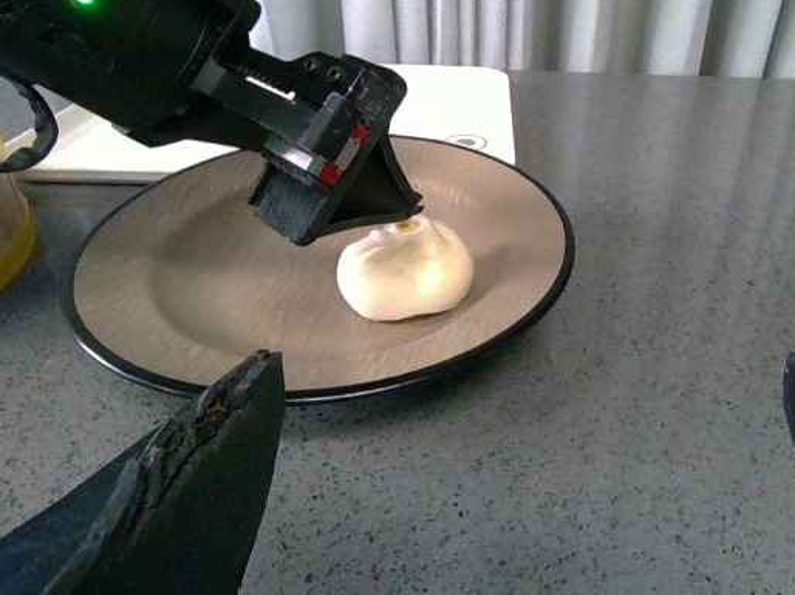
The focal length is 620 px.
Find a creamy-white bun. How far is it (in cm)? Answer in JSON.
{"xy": [410, 269], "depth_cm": 25.4}
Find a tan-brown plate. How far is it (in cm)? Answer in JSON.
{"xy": [183, 285], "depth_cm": 28.0}
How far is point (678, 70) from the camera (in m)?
0.705
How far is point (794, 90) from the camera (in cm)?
65.2
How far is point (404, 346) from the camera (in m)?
0.229
